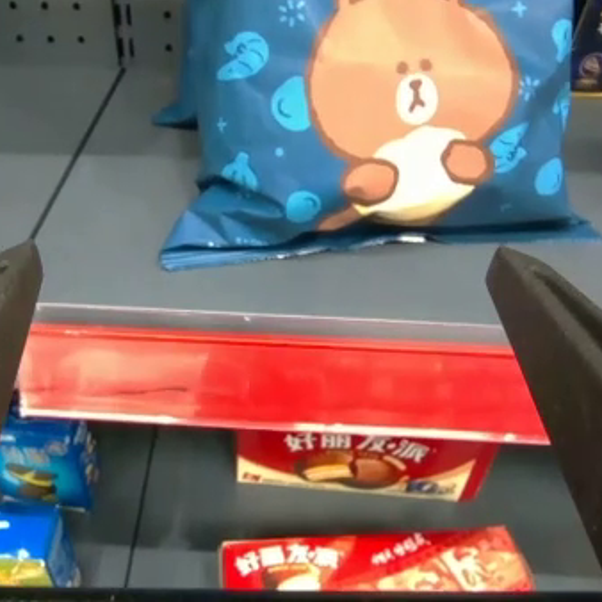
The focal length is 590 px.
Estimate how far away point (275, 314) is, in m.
0.224
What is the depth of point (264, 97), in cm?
21.1
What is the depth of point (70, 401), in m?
0.235
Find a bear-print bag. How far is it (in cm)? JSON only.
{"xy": [419, 104], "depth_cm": 21.2}
